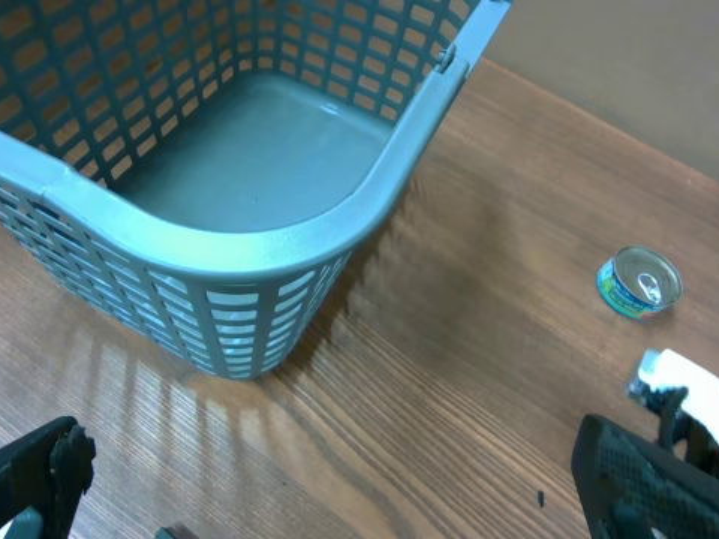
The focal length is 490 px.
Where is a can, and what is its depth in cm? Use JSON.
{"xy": [638, 279], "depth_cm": 50.7}
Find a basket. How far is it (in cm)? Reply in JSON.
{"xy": [183, 136], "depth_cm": 52.1}
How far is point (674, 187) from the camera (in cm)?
64.3
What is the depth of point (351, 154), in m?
0.550
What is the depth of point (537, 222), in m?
0.573
